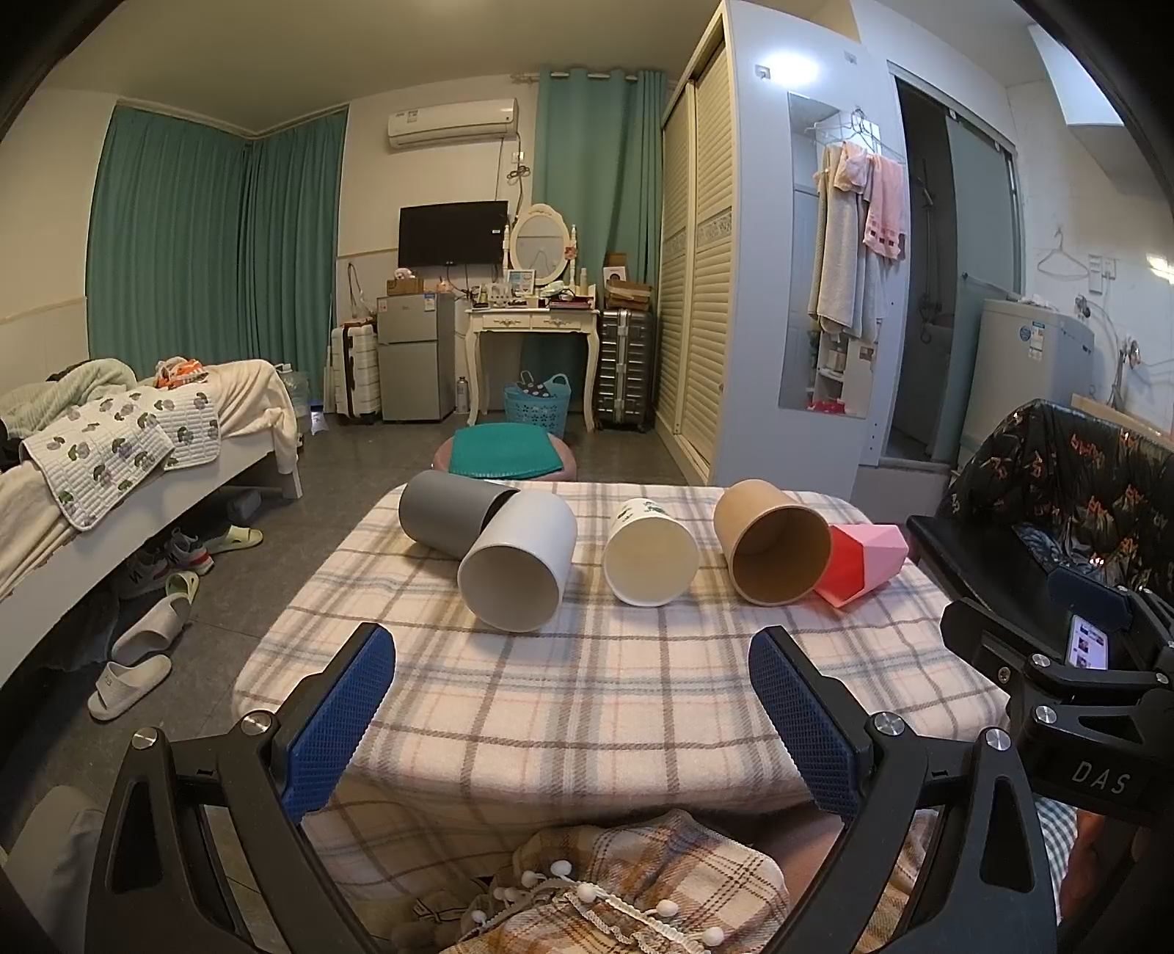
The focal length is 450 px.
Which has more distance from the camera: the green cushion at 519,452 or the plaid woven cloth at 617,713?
The green cushion
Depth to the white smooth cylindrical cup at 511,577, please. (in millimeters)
288 mm
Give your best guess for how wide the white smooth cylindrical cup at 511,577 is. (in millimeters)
66 mm
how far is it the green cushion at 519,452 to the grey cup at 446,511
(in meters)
0.443 m
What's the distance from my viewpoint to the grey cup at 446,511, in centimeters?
35.8 cm
